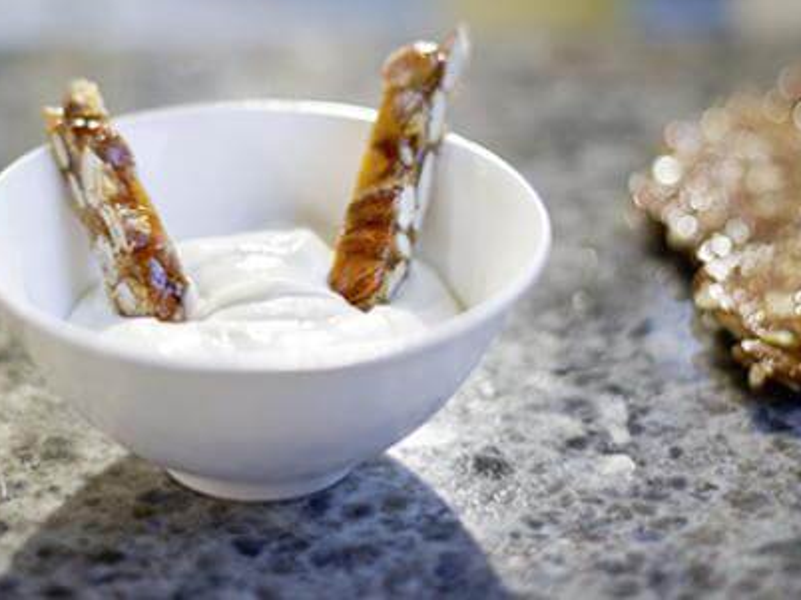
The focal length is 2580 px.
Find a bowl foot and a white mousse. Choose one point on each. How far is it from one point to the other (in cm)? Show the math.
Bowl foot: at (258, 487), depth ≈ 51.6 cm
White mousse: at (273, 305), depth ≈ 52.2 cm
Difference in the image plane ≈ 3.6 cm
Depth difference = 52.2 − 51.6 = 0.6 cm
Distance = √(difference in the image plane² + depth difference²) = √(3.6² + 0.6²) = 3.6 cm
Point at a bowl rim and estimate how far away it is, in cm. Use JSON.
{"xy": [196, 365], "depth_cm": 47.3}
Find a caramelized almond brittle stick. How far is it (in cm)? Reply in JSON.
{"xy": [397, 172], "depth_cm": 55.3}
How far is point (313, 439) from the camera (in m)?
0.488
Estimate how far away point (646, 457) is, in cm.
53.9
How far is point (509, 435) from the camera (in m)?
0.549
